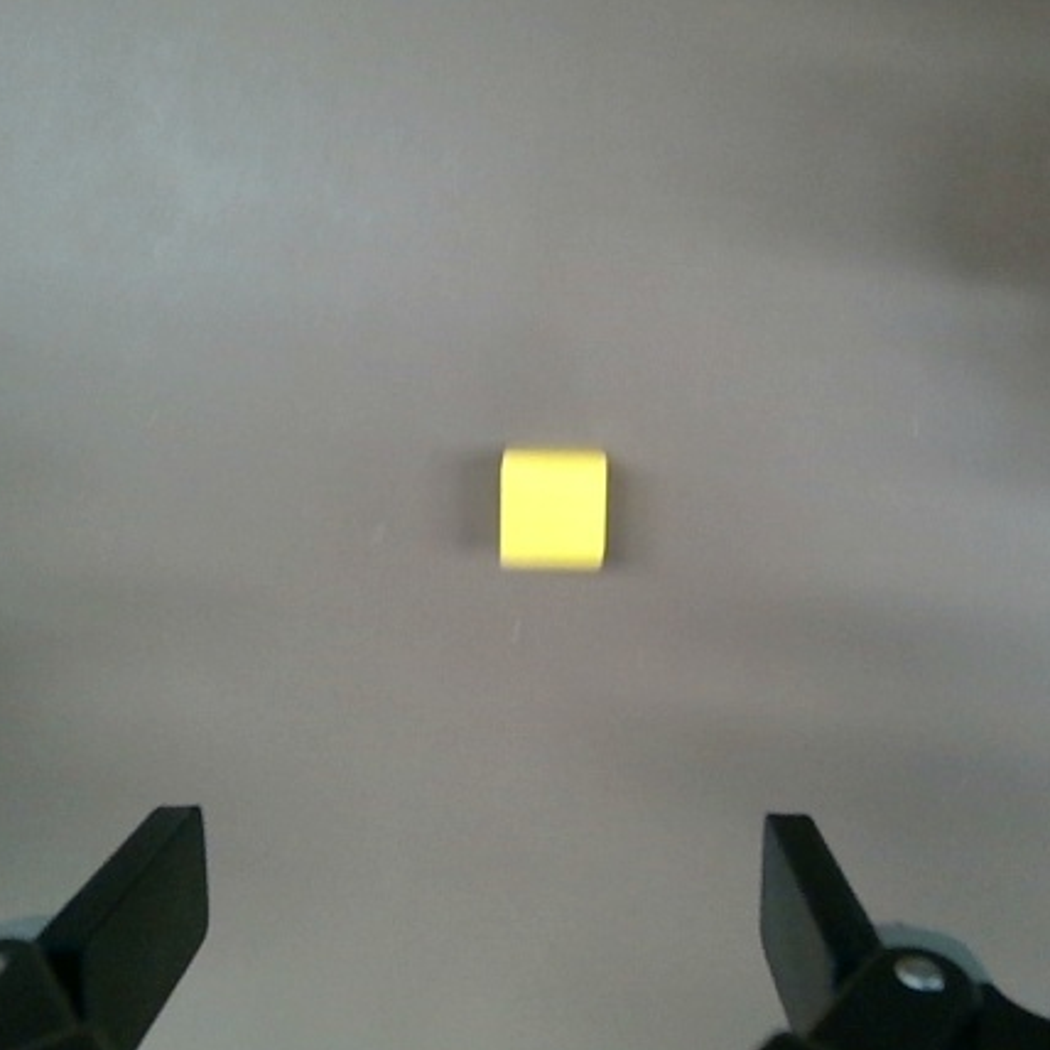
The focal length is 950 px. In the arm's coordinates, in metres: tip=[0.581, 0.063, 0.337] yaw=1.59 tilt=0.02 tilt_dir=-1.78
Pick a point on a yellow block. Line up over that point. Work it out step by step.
Yellow block: pixel (553, 489)
Where the gripper would land: (538, 552)
Error right in the picture ≈ 0.007 m
Error up in the picture ≈ 0.030 m
Picture right, in the arm's axes = (cos(yaw), sin(yaw)) = (cos(1.59), sin(1.59)) = (-0.019, 1.000)
Picture up, in the arm's axes = (-sin(yaw), cos(yaw)) = (-1.000, -0.019)
Move = error right · picture right + error up · picture up = 0.007 · (-0.019, 1.000) + 0.030 · (-1.000, -0.019) = (-0.030, 0.006) m
New position = tip + move = (0.581, 0.063) + (-0.030, 0.006) = (0.551, 0.069) m
Length of the move = √((-0.030)² + 0.006²) = 0.031 m
Already lined up (within 0.02 m)? 0.031 ≥ 0.02, so no
